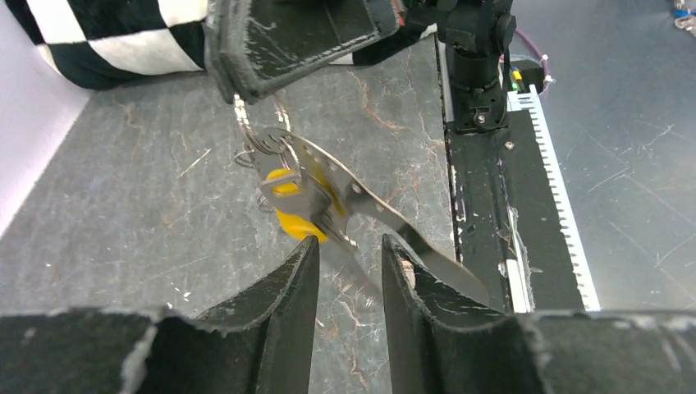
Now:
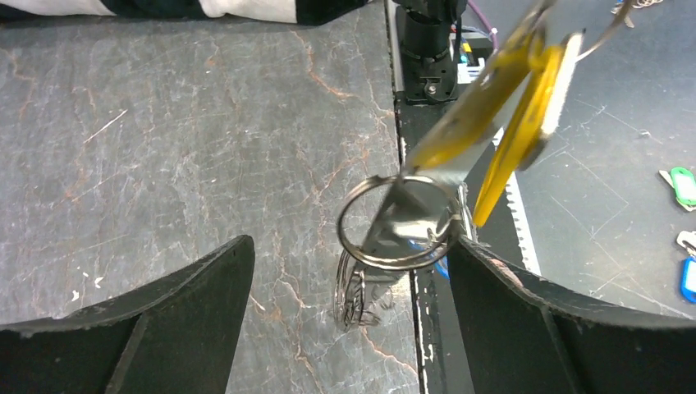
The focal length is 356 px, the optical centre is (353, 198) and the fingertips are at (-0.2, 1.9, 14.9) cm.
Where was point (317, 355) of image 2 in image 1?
[370, 371]
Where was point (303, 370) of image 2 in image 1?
[357, 384]
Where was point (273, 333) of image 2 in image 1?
[331, 348]
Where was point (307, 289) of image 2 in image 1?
[362, 308]
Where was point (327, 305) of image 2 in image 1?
[380, 325]
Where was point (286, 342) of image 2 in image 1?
[342, 357]
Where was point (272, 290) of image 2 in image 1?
[331, 309]
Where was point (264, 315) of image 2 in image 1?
[323, 331]
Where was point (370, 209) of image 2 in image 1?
[421, 234]
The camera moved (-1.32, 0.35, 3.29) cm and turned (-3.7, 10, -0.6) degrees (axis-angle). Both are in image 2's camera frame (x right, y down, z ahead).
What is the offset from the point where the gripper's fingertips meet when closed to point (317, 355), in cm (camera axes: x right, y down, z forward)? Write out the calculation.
In image 1: (370, 371)
Lens distortion: small, but the point shifts too little to triangulate reliably
Depth by eye ≈ 33.1 cm
Right of the camera ≈ -3.4 cm
Down from the camera ≈ 14.8 cm
From the fingertips = (right, down, depth) - fingertips = (-3.4, 14.8, 33.1) - (-0.2, 1.9, 14.9) = (-3.2, 12.9, 18.2) cm
Between the fingers? no
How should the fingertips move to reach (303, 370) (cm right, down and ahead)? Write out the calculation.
In image 1: (357, 384)
Lens distortion: small
Corrected for the turn = (357, 384) rotated by (3.7, -10, 0.6) degrees = (293, 358)
Parallax in y = 358 - 370 = -12 px
Pixels from centre = 358 - 198 = 160 px
Depth = (focal length * move down - pixels from centre * move ahead) / parallax = (356 * 0.35 - 160 * 3.29) / (-12) = (124.6 - 526.4) / (-12) = -401.8 / (-12) = 33.5 cm
Right of the camera ≈ -4.8 cm
Down from the camera ≈ 16.3 cm
From the fingertips = (right, down, depth) - fingertips = (-4.8, 16.3, 33.5) - (-0.2, 1.9, 14.9) = (-4.6, 14.4, 18.6) cm
Between the fingers? no
